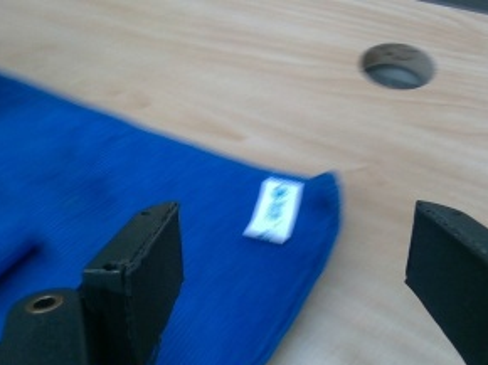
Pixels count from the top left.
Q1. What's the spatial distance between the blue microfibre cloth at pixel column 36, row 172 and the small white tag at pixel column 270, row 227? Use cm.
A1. 13.8

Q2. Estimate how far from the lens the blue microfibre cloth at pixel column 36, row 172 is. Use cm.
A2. 20.7

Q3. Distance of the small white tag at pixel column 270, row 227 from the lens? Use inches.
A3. 7.1

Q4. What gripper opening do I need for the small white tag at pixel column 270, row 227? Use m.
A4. 0.021

